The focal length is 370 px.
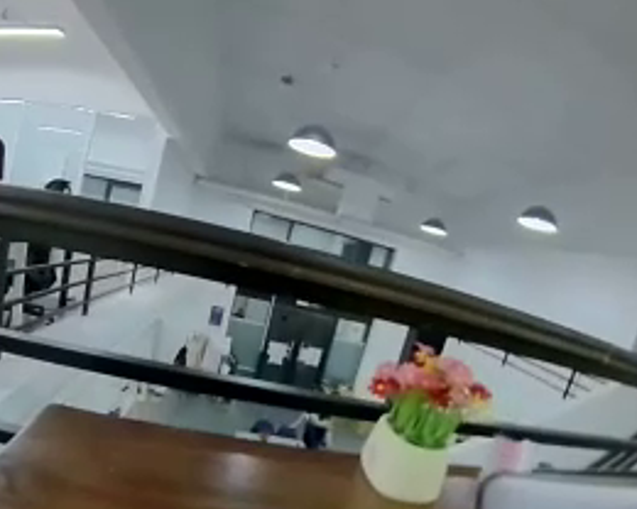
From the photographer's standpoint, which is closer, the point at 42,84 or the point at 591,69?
the point at 591,69

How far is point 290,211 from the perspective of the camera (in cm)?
712.8

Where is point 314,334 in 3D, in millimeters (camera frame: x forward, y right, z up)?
(7533, -66, -1636)

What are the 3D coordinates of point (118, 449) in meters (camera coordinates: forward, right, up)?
(0.358, -0.237, -0.222)

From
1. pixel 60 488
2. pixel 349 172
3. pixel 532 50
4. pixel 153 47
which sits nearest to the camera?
pixel 60 488

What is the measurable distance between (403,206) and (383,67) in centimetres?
360.2

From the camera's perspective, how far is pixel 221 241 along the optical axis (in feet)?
1.645

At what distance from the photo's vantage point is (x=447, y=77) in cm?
386.6

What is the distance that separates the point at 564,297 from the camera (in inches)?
200.08

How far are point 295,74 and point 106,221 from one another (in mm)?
4581

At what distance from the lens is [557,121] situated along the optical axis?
12.738ft

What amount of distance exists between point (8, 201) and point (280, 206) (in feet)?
22.056

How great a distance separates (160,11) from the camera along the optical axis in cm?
237.9

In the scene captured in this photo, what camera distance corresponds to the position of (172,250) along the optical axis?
483mm

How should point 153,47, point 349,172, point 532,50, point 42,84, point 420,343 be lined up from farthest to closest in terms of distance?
1. point 349,172
2. point 42,84
3. point 532,50
4. point 153,47
5. point 420,343

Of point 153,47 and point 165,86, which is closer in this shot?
point 153,47

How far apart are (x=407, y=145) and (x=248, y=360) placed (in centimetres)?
498.2

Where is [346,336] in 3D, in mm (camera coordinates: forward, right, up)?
(7836, 624, -1751)

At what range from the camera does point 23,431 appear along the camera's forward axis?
32.3cm

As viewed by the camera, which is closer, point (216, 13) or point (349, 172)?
point (216, 13)

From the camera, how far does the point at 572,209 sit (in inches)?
200.84

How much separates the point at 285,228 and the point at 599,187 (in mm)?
5236

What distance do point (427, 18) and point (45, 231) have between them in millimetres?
3655
